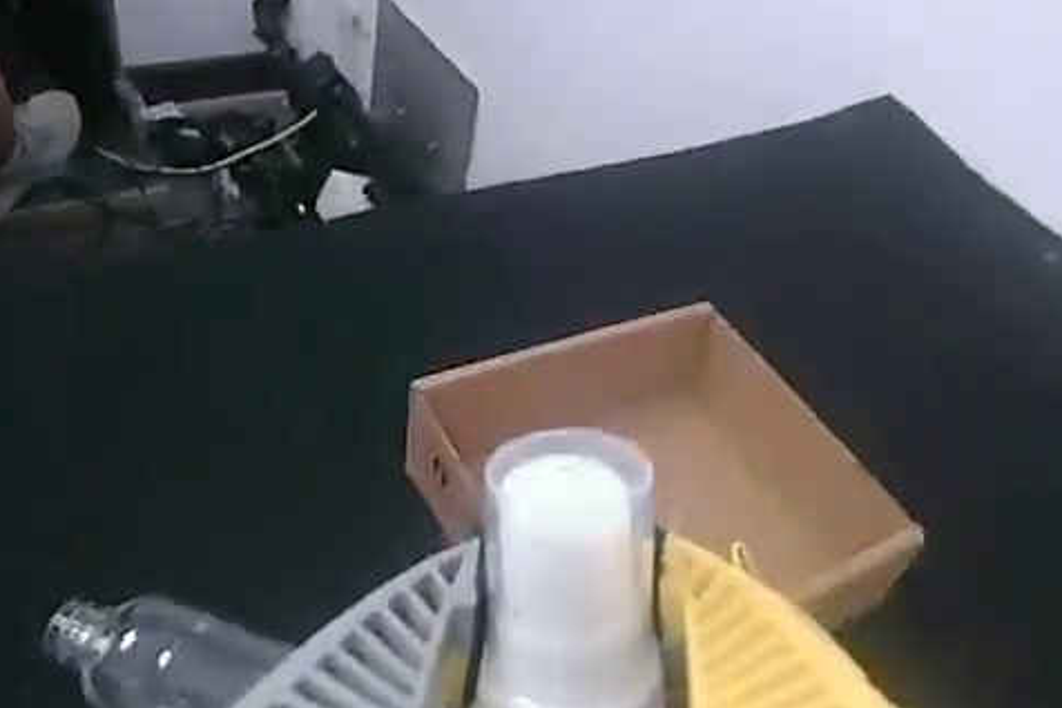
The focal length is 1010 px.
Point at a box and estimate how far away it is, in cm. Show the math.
Location: (558, 362)
Opposite edges: (413, 384), (888, 491)
Size in the image = sqrt((888 - 413)**2 + (491 - 384)**2) = 487 px
Actual size ~ 21.4 cm
Distance from the camera = focal length * actual size / size in the image = 1010 * 21.4 / 487 = 44.4 cm
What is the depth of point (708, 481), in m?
0.486
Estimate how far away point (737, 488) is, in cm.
48.6
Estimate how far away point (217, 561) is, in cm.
40.6
